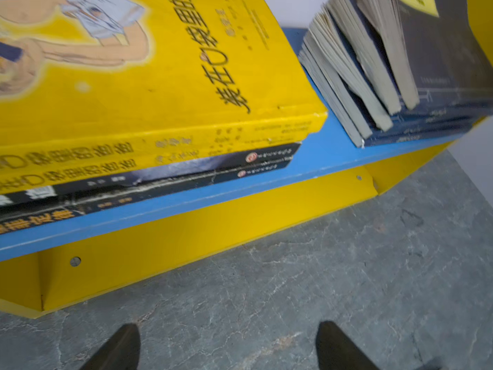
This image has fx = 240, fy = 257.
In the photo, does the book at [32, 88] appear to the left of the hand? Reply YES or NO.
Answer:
YES
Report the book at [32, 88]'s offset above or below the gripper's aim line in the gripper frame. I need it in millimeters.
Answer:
up: 84 mm
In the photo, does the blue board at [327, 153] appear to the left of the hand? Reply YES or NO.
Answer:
NO
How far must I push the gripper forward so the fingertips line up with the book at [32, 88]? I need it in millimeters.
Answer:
42 mm
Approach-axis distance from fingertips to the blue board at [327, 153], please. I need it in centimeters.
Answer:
14.2 cm
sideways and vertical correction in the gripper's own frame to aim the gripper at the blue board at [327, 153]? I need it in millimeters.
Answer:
right: 94 mm and up: 31 mm
